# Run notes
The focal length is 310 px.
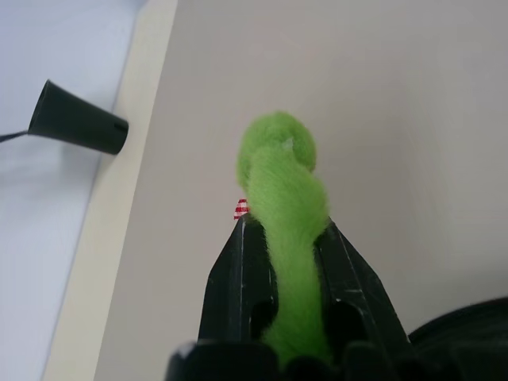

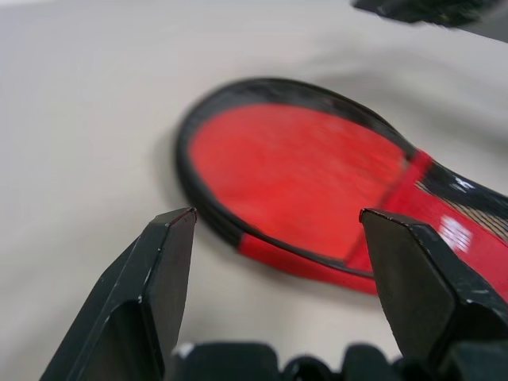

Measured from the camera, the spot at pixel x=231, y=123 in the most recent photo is 23.2 cm away.
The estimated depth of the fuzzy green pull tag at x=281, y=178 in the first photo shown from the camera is 7.4 cm.
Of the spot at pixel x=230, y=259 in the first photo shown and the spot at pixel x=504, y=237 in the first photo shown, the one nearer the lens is the spot at pixel x=230, y=259 in the first photo shown.
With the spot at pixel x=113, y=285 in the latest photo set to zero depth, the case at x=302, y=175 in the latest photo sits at 14.6 cm.
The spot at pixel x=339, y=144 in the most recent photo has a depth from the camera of 24.1 cm.
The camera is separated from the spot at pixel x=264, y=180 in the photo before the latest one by 7.5 cm.
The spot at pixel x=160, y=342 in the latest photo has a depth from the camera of 6.5 cm.
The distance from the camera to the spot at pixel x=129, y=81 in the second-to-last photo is 54.1 cm.
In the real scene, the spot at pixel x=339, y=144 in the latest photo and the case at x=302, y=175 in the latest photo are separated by 5.3 cm, point to point.
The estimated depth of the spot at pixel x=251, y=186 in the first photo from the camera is 7.8 cm.
